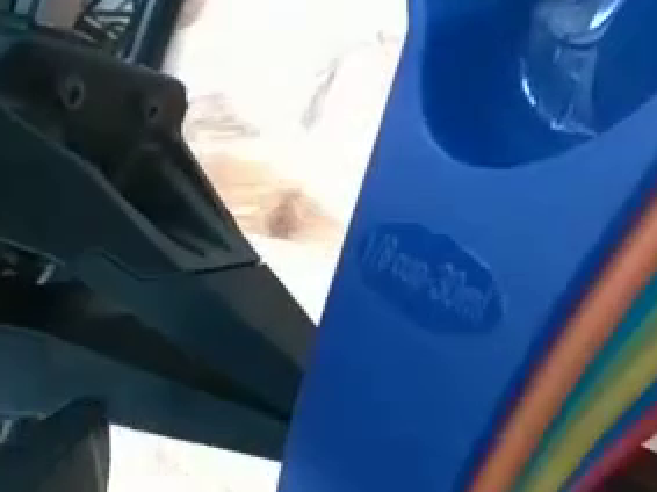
1. Compute the norm of the vector from the surface at (163, 488) to the surface at (374, 131).
(A) 28.0 cm
(B) 19.9 cm
(C) 10.1 cm
(D) 14.2 cm
D
2. The surface at (163, 488) — depth?
(A) 5.6 cm
(B) 25.6 cm
(C) 12.0 cm
(D) 54.8 cm
B
3. From the viewpoint of this shot, is the surface at (33, 59) under 30 cm away?
(A) Yes
(B) No
A
4. How much farther away does the surface at (5, 80) sit than the surface at (323, 460)?
(A) 0.7 cm
(B) 3.2 cm
(C) 0.3 cm
(D) 1.4 cm
B
